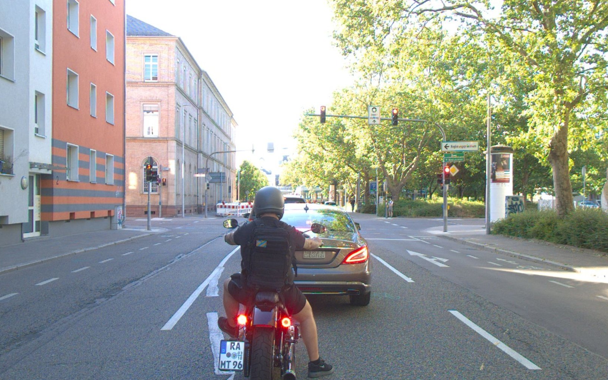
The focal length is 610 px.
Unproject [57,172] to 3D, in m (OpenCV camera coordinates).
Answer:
(-8.98, -0.61, 22.05)

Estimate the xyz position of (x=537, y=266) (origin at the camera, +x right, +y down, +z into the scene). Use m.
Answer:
(5.80, 1.81, 15.10)

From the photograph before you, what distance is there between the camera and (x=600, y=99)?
22.7 metres

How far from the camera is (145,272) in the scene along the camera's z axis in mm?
13120

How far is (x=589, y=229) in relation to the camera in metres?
18.0

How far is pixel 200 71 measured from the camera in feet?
196

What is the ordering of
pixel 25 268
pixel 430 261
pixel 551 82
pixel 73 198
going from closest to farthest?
1. pixel 25 268
2. pixel 430 261
3. pixel 551 82
4. pixel 73 198

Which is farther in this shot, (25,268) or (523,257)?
(523,257)

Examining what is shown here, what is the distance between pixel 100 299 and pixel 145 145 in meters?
40.1

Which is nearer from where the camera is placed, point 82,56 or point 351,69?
point 351,69

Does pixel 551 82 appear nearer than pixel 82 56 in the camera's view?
Yes

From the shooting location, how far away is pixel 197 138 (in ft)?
197

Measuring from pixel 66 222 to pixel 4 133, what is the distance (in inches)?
224

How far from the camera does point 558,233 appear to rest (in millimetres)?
20343

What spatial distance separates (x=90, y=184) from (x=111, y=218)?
396cm

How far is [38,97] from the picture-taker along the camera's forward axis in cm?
2119

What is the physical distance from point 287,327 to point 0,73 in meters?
17.4

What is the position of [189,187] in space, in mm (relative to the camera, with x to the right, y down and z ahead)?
(-10403, -176, 54942)

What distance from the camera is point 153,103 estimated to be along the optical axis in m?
48.1

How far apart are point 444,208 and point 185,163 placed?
2262 centimetres

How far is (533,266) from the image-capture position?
49.5 feet

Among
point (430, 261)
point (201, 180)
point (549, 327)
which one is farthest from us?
point (201, 180)

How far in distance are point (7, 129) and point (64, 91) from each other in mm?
4993
